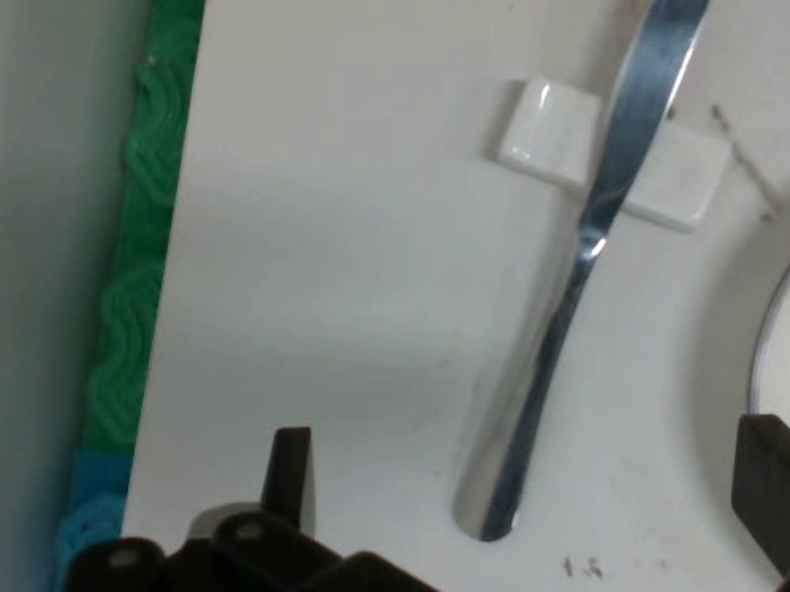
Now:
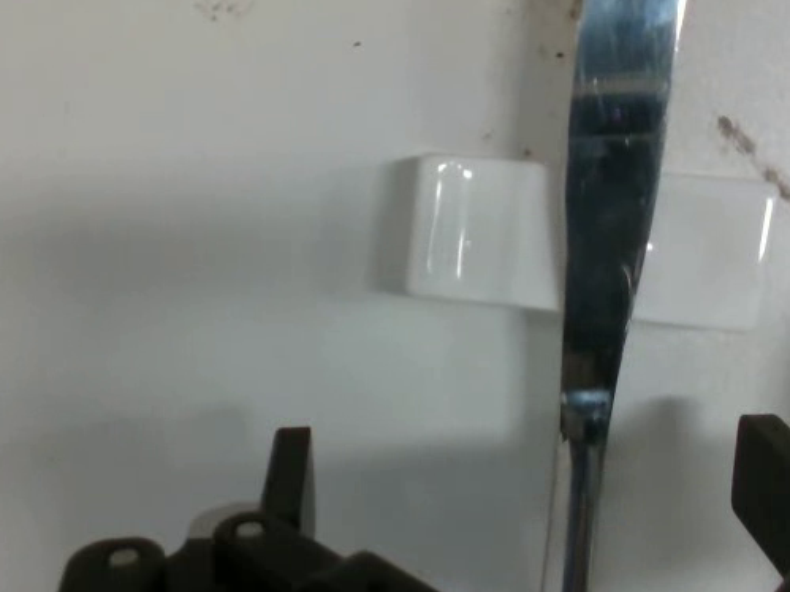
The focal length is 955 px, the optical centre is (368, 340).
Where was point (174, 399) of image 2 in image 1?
[336, 192]
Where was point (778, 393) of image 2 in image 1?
[704, 280]
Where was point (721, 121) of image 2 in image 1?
[713, 107]
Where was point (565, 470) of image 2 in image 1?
[561, 293]
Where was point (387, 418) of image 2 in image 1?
[461, 237]
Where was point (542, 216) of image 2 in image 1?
[590, 129]
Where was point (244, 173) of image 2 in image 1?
[420, 66]
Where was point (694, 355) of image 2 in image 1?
[659, 244]
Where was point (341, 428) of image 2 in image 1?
[431, 236]
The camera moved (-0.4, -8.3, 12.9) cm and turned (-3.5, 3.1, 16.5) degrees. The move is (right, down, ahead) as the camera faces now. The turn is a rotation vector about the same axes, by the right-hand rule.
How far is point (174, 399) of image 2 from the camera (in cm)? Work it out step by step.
Same point in image 1: (336, 192)
Lens distortion: small
Without the rotation = (336, 192) rotated by (3.5, -3.1, -16.5) degrees = (234, 155)
Shift in y = 155 - 399 = -244 px
Pixels from centre = 155 - 340 = -185 px
Depth = (focal length * move down - pixels from centre * move ahead) / shift = (955 * (-8.3) - (-185) * 12.9) / (-244) = (-7926.5 - (-2386.5)) / (-244) = -5540 / (-244) = 22.7 cm
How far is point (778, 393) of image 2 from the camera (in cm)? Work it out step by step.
Same point in image 1: (704, 280)
Lens distortion: small
Without the rotation = (704, 280) rotated by (3.5, -3.1, -16.5) degrees = (612, 138)
Shift in y = 138 - 393 = -255 px
Pixels from centre = 138 - 340 = -202 px
Depth = (focal length * move down - pixels from centre * move ahead) / shift = (955 * (-8.3) - (-202) * 12.9) / (-255) = (-7926.5 - (-2605.8)) / (-255) = -5320.7 / (-255) = 20.9 cm
